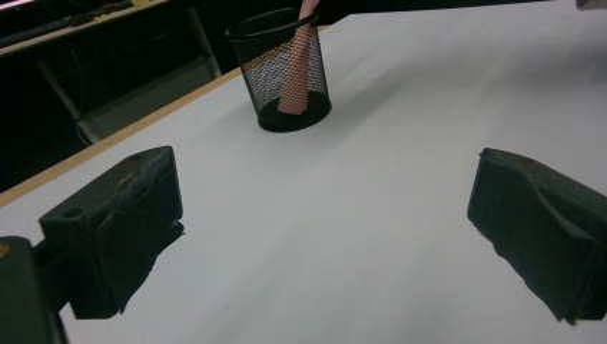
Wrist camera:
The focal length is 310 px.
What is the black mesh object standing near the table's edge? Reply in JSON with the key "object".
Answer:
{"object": "wire mesh pen holder"}
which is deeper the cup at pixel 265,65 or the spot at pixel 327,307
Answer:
cup at pixel 265,65
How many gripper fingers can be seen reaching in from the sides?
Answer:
Two gripper fingers
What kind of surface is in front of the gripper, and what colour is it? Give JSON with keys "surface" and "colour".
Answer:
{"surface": "tabletop", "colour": "white"}
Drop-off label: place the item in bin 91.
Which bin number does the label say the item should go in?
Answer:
The label says it should go in bin 91.
